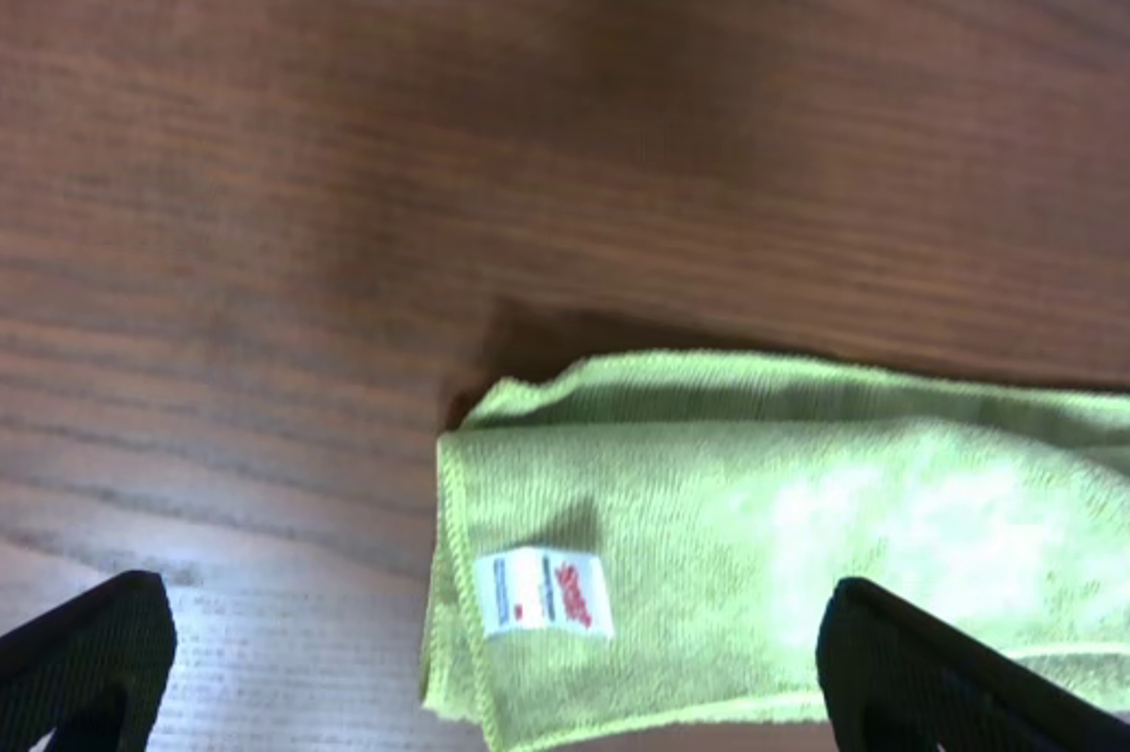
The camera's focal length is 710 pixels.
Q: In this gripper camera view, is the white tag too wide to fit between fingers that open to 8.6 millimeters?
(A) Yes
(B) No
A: A
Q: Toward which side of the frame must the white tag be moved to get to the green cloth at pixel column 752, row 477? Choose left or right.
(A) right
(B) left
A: A
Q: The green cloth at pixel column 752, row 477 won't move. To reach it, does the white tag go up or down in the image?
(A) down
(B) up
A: B
